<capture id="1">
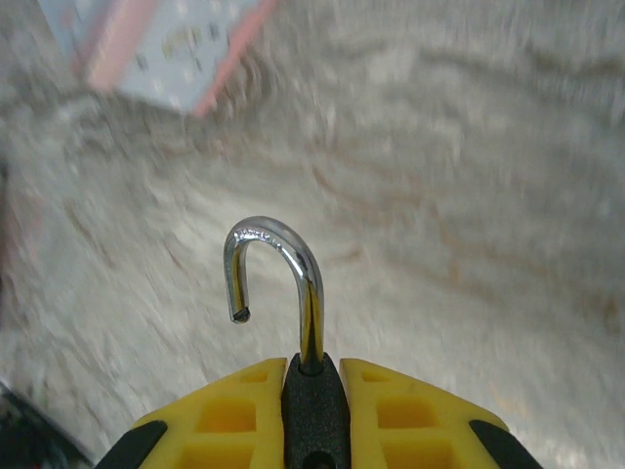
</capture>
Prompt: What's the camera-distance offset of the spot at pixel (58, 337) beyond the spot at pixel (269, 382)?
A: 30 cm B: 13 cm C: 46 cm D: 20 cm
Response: A

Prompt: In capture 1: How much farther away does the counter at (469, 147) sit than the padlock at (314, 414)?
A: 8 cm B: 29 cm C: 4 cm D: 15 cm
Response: A

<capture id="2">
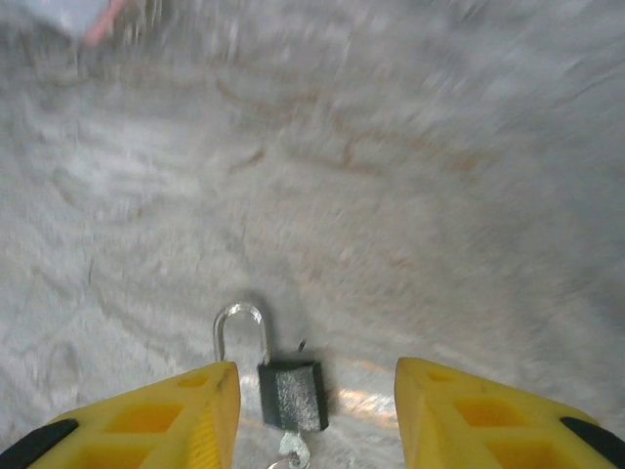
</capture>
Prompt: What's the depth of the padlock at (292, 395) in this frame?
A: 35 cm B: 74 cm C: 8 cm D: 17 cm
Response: D

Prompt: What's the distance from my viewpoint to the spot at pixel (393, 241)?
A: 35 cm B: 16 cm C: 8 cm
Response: B

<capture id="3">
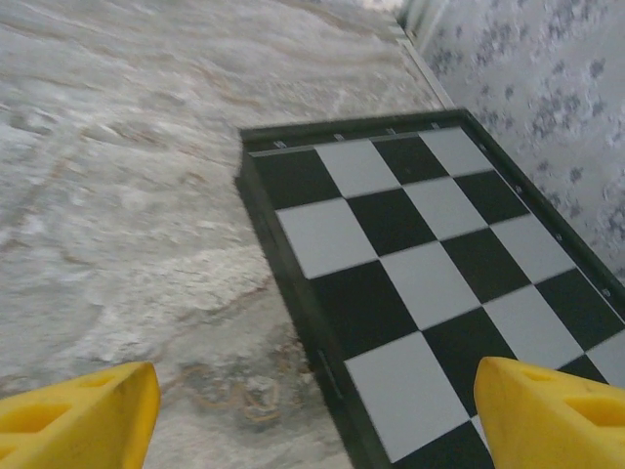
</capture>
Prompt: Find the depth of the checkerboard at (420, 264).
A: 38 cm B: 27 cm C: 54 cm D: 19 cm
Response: D

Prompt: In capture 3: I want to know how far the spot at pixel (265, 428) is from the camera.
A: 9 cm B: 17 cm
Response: B

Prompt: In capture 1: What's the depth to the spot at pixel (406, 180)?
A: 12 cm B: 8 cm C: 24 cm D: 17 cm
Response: D

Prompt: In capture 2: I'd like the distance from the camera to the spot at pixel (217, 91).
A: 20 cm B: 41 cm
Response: A

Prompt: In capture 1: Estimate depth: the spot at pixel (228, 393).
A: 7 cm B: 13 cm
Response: A

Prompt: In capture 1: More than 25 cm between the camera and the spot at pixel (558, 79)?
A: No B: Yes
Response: A

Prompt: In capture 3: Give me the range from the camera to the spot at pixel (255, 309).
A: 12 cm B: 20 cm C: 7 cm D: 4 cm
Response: B

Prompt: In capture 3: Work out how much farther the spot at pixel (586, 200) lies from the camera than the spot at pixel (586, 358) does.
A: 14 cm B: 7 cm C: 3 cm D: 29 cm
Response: A

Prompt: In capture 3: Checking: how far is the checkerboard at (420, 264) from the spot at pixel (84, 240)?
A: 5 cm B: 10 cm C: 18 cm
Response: C

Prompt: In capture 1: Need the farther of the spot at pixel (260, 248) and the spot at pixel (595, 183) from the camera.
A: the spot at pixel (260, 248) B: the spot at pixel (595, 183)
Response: A

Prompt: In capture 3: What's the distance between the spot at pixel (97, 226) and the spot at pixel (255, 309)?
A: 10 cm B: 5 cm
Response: A

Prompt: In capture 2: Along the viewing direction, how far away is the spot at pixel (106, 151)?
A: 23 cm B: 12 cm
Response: A

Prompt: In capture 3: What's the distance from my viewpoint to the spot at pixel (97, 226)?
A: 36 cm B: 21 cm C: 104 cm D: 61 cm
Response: B

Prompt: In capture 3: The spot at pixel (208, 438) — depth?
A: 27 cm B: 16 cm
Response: B

